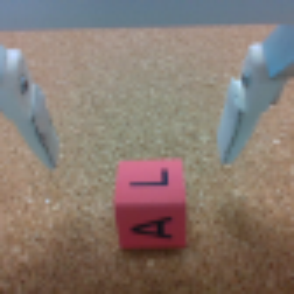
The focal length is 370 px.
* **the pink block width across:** 3.2 centimeters.
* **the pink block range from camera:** 17.7 centimeters.
